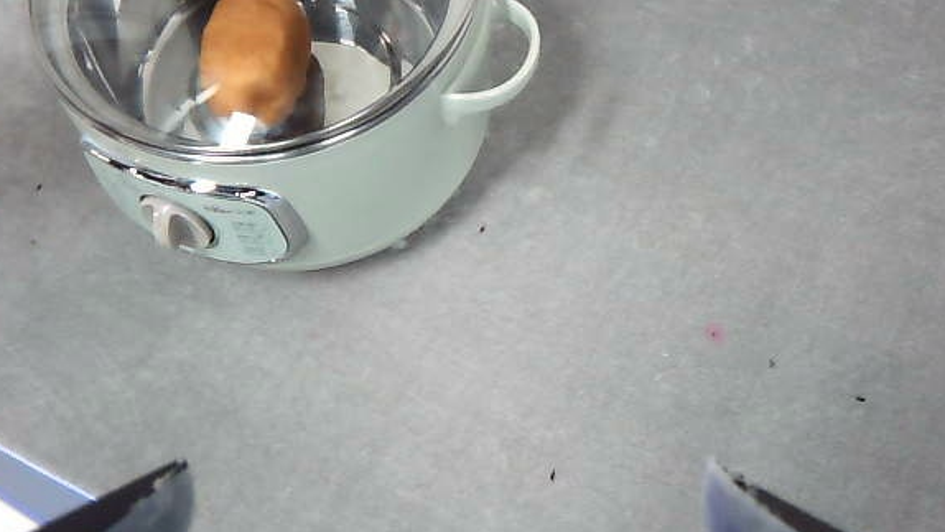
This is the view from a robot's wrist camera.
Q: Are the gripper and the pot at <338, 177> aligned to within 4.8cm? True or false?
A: False
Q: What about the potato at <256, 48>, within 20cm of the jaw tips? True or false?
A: False
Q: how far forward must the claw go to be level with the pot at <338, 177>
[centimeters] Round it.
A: 27cm
